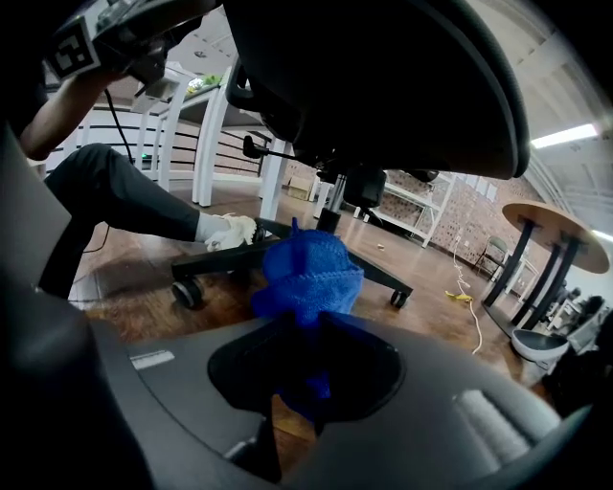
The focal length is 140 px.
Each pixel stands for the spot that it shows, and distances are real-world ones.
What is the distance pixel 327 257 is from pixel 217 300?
31.3cm

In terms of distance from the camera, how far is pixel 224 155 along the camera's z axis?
1969mm

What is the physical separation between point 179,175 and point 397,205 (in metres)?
3.34

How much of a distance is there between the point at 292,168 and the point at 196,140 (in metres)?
1.78

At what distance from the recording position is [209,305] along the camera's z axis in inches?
10.50

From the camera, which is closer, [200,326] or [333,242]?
[333,242]

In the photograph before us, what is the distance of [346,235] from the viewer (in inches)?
42.16

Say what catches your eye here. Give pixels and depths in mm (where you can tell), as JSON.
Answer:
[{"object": "caster", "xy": [186, 292], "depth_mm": 222}, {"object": "blue cloth", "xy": [306, 273], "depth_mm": 103}, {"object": "round table", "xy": [565, 225]}]

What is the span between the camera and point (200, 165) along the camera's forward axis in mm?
680

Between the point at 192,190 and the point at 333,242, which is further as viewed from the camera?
the point at 192,190

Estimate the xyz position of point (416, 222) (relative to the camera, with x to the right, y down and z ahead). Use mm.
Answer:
(1950, -325, 2233)

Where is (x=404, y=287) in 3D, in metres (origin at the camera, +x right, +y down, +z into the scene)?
(0.289, 0.140, 0.373)

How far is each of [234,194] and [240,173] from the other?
1574 millimetres

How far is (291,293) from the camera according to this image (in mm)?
101

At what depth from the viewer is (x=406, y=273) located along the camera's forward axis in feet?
2.48

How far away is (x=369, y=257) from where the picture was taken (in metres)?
0.80

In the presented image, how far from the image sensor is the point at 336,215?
1.061 feet
